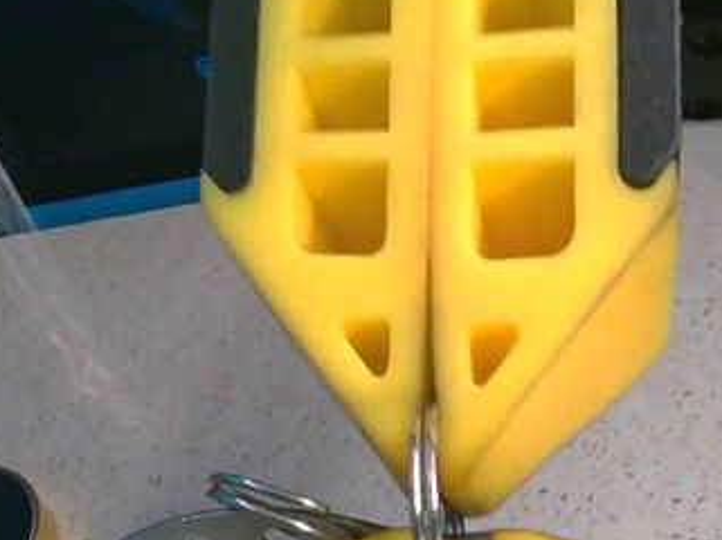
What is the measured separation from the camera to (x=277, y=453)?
456mm

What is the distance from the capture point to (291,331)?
0.091 metres

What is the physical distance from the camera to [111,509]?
45.9 cm

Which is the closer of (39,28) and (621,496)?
(621,496)

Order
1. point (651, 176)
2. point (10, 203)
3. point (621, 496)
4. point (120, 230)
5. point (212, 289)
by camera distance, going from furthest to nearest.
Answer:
point (10, 203) → point (120, 230) → point (212, 289) → point (621, 496) → point (651, 176)

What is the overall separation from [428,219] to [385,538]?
0.105ft

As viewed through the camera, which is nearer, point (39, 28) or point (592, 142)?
point (592, 142)

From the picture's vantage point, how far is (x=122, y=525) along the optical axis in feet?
1.467

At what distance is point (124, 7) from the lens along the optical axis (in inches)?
29.02

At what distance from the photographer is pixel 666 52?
84 millimetres

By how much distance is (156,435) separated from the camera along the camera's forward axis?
50.0 centimetres

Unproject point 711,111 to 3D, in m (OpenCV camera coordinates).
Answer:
(0.058, -0.026, 0.140)

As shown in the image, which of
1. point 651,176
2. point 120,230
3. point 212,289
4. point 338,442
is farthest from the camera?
point 120,230

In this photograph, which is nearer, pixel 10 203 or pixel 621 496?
pixel 621 496

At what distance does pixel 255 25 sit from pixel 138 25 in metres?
0.691

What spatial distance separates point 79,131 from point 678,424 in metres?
0.616

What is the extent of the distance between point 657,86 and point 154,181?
0.782 m

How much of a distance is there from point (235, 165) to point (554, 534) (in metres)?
0.305

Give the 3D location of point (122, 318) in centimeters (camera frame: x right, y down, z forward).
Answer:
(-16.1, 3.3, 61.9)

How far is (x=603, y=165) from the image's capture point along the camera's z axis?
8.4 cm

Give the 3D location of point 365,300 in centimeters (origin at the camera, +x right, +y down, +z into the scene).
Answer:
(0.1, 0.3, 8.8)

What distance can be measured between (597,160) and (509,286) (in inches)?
0.59

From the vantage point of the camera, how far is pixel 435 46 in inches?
3.60
